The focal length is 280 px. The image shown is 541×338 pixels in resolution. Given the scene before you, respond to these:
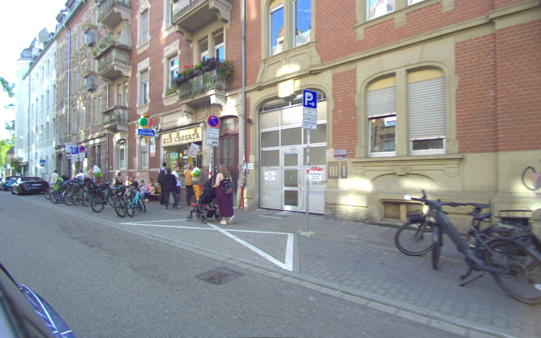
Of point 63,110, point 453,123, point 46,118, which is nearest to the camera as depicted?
point 453,123

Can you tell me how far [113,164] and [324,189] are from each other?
16.0 metres

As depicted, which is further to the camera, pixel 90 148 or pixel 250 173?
pixel 90 148

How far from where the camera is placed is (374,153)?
298 inches

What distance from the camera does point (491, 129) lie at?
18.9 ft

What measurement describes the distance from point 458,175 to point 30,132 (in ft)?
165

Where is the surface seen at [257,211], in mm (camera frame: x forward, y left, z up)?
(9900, 311, -1488)

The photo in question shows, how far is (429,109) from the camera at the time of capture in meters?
6.61

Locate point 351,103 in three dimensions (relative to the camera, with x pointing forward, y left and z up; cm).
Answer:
(780, -235, 174)

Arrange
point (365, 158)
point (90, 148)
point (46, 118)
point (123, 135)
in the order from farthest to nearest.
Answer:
point (46, 118) → point (90, 148) → point (123, 135) → point (365, 158)

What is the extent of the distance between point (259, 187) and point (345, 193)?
362 centimetres

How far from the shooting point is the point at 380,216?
23.3 ft

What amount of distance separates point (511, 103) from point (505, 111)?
169 millimetres

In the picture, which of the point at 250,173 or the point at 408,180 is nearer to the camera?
the point at 408,180

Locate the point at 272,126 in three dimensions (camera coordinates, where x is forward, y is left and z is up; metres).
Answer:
(10.05, -0.22, 1.44)

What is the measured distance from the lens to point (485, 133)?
5844 mm

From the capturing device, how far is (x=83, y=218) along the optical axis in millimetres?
9561

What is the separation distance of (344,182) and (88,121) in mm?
22266

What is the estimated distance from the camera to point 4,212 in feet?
38.4

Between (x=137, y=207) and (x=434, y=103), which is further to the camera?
(x=137, y=207)

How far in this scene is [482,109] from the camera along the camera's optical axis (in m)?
5.88

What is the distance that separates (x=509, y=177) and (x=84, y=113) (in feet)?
88.8

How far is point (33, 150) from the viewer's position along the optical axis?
37309mm
